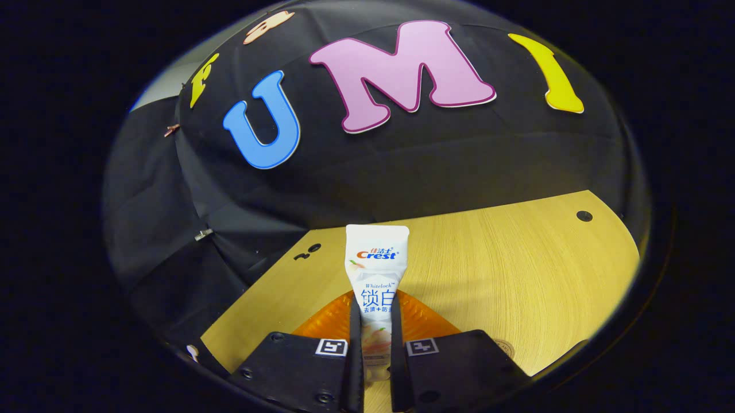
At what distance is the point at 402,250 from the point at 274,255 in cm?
82.5

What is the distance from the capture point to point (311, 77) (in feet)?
1.08

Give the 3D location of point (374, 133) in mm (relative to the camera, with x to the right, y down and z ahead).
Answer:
(13, -213, 406)

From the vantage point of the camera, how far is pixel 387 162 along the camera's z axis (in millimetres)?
455

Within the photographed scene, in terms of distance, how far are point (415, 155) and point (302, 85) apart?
14.42 inches

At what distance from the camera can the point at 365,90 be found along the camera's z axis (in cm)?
33.4

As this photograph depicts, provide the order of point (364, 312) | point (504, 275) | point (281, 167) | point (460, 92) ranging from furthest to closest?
point (281, 167) → point (460, 92) → point (504, 275) → point (364, 312)

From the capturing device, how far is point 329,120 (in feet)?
1.34

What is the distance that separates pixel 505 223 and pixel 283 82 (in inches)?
28.14

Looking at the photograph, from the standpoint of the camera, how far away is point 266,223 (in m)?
0.72

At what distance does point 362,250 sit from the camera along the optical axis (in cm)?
13.5

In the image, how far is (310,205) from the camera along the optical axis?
2.009ft

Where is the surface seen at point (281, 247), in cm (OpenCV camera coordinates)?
(-40.3, 18.8, 76.3)

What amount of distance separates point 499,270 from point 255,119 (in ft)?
2.51

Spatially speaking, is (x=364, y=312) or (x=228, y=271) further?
(x=228, y=271)

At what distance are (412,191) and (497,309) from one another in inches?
15.53

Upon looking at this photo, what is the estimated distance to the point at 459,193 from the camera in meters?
0.46

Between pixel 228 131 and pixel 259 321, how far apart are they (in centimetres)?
69.5

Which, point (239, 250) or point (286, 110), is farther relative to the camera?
point (239, 250)

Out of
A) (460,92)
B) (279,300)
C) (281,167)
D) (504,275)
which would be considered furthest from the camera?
(281,167)

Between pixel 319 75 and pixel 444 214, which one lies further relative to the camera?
pixel 444 214

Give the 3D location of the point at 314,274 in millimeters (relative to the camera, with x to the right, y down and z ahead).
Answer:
(-152, 200, 470)

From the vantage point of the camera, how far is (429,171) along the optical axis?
443mm
